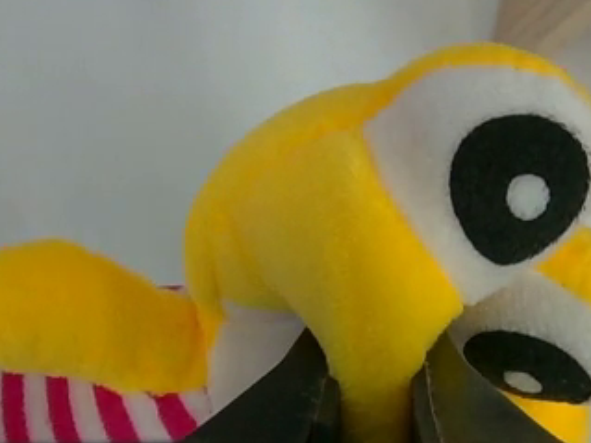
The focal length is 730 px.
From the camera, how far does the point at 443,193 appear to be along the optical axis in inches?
4.17

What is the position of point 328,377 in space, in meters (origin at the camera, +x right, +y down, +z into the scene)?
(0.005, 0.022, 0.104)

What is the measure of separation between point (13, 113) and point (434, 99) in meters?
0.383

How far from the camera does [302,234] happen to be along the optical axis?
0.113m

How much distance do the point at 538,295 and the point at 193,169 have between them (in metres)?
0.349

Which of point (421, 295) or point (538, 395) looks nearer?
point (421, 295)

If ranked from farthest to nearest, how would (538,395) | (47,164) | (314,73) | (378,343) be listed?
1. (314,73)
2. (47,164)
3. (538,395)
4. (378,343)

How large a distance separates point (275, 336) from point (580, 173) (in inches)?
2.40

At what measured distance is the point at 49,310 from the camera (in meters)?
0.146

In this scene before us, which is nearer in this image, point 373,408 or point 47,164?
point 373,408

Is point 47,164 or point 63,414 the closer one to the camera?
point 63,414

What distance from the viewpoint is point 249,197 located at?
0.403ft

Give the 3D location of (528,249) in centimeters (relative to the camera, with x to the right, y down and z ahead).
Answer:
(3.5, 0.4, 10.6)

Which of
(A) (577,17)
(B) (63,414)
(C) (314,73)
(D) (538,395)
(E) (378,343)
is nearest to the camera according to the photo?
(E) (378,343)

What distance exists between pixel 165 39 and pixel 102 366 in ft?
1.148

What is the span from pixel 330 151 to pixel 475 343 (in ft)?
0.143

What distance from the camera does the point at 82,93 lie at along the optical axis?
0.450 m

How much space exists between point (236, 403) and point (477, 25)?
18.35 inches

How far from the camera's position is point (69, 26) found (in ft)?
1.497

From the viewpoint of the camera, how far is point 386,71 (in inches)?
19.24

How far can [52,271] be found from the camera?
14.8 cm

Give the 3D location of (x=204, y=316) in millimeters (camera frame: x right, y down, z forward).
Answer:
(-18, 19, 146)

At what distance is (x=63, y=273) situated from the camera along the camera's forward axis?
0.487ft
